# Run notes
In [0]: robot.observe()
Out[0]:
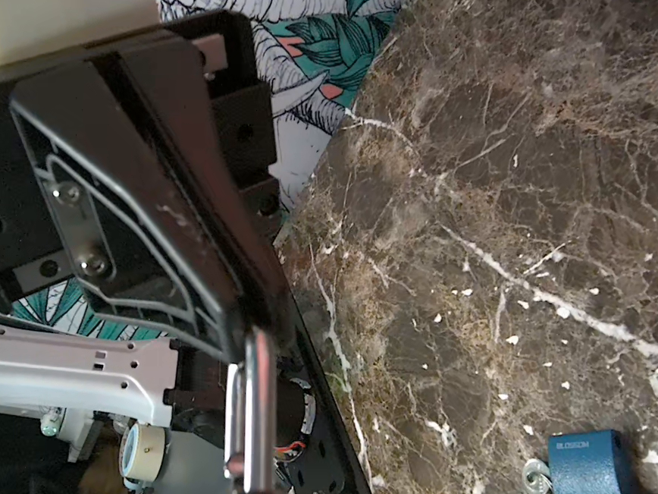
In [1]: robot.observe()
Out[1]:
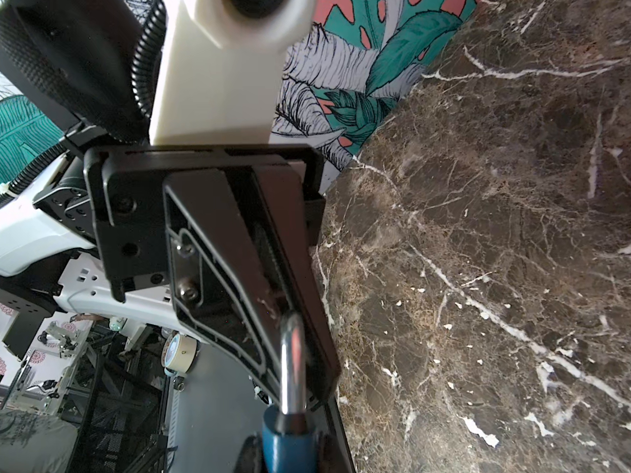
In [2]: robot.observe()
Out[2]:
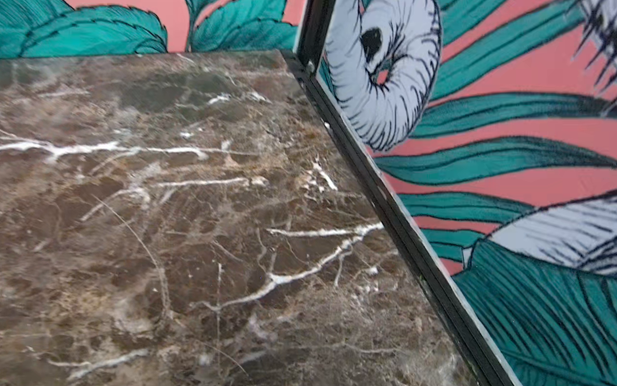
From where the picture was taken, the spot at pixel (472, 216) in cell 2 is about 33.1cm away.
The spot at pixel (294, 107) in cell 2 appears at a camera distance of 41.3cm.
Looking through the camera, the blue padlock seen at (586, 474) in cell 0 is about 27.9cm away.
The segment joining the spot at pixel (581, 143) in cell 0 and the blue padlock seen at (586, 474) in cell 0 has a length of 19.3cm.
